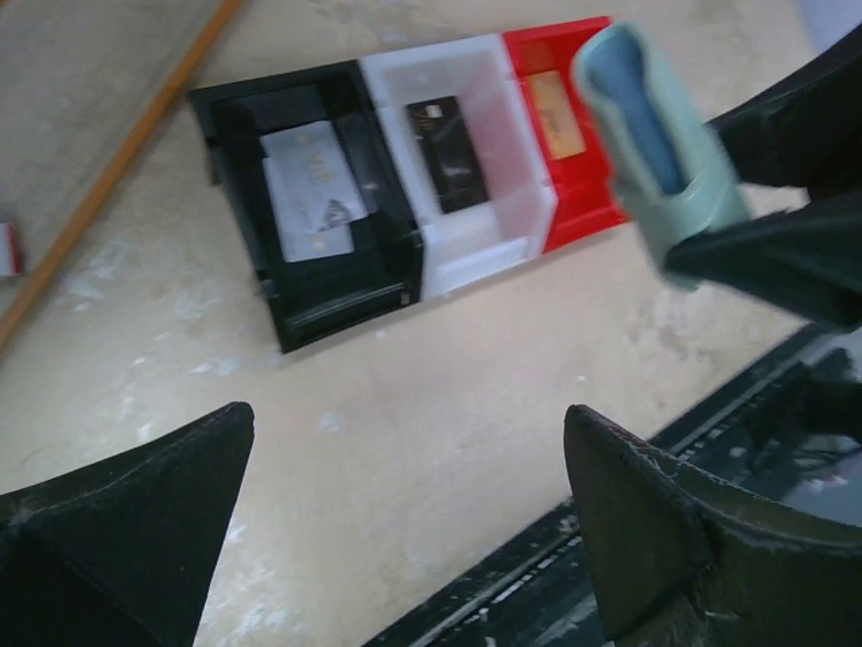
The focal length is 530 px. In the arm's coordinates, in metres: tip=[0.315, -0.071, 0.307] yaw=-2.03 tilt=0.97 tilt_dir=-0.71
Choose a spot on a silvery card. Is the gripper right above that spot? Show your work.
Silvery card: pixel (307, 192)
Where the gripper would land: (300, 390)
Error right in the picture ≈ 0.001 m
Error up in the picture ≈ 0.161 m
Picture right, in the arm's axes = (cos(yaw), sin(yaw)) = (cos(-2.03), sin(-2.03)) = (-0.443, -0.896)
Picture up, in the arm's axes = (-sin(yaw), cos(yaw)) = (0.896, -0.443)
Move = error right * picture right + error up * picture up = 0.001 * (-0.443, -0.896) + 0.161 * (0.896, -0.443) = (0.144, -0.072) m
Target = tip + move = (0.315, -0.071) + (0.144, -0.072) = (0.459, -0.143) m
Length of the move = sqrt(0.144^2 + (-0.072)^2) = 0.161 m
Lined up (within 0.02 m)? 0.161 >= 0.02, so no
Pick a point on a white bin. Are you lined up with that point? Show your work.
White bin: pixel (465, 69)
Where the gripper would land: (300, 390)
Error right in the picture ≈ 0.119 m
Error up in the picture ≈ 0.264 m
Picture right, in the arm's axes = (cos(yaw), sin(yaw)) = (cos(-2.03), sin(-2.03)) = (-0.443, -0.896)
Picture up, in the arm's axes = (-sin(yaw), cos(yaw)) = (0.896, -0.443)
Move = error right * picture right + error up * picture up = 0.119 * (-0.443, -0.896) + 0.264 * (0.896, -0.443) = (0.184, -0.224) m
Target = tip + move = (0.315, -0.071) + (0.184, -0.224) = (0.499, -0.295) m
Length of the move = sqrt(0.184^2 + (-0.224)^2) = 0.290 m
Lined up (within 0.02 m)? 0.290 >= 0.02, so no
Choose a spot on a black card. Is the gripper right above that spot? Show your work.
Black card: pixel (453, 152)
Where the gripper would land: (300, 390)
Error right in the picture ≈ 0.129 m
Error up in the picture ≈ 0.213 m
Picture right, in the arm's axes = (cos(yaw), sin(yaw)) = (cos(-2.03), sin(-2.03)) = (-0.443, -0.896)
Picture up, in the arm's axes = (-sin(yaw), cos(yaw)) = (0.896, -0.443)
Move = error right * picture right + error up * picture up = 0.129 * (-0.443, -0.896) + 0.213 * (0.896, -0.443) = (0.134, -0.210) m
Target = tip + move = (0.315, -0.071) + (0.134, -0.210) = (0.449, -0.281) m
Length of the move = sqrt(0.134^2 + (-0.210)^2) = 0.249 m
Lined up (within 0.02 m)? 0.249 >= 0.02, so no
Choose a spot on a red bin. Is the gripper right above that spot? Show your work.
Red bin: pixel (593, 216)
Where the gripper would land: (300, 390)
Error right in the picture ≈ 0.253 m
Error up in the picture ≈ 0.158 m
Picture right, in the arm's axes = (cos(yaw), sin(yaw)) = (cos(-2.03), sin(-2.03)) = (-0.443, -0.896)
Picture up, in the arm's axes = (-sin(yaw), cos(yaw)) = (0.896, -0.443)
Move = error right * picture right + error up * picture up = 0.253 * (-0.443, -0.896) + 0.158 * (0.896, -0.443) = (0.029, -0.297) m
Target = tip + move = (0.315, -0.071) + (0.029, -0.297) = (0.344, -0.368) m
Length of the move = sqrt(0.029^2 + (-0.297)^2) = 0.298 m
Lined up (within 0.02 m)? 0.298 >= 0.02, so no
